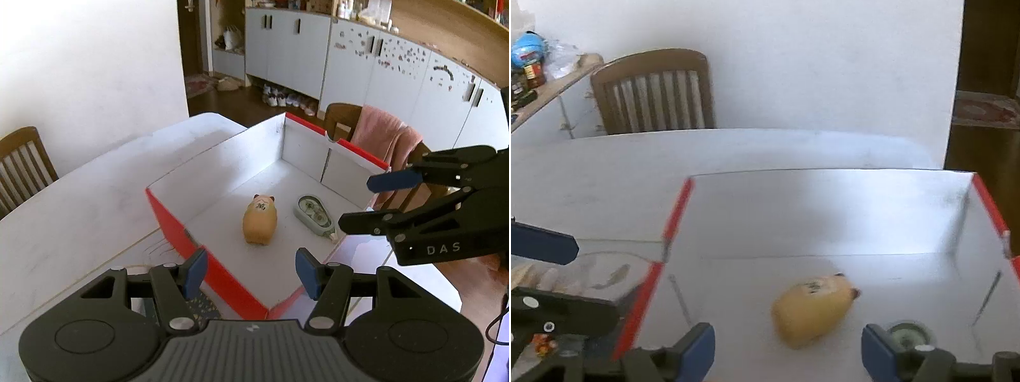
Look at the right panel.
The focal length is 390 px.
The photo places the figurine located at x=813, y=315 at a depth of 304 mm.
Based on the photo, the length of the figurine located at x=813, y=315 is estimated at 77 mm.
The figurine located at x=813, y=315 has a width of 51 mm.
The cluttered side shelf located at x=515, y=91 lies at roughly 970 mm from the camera.
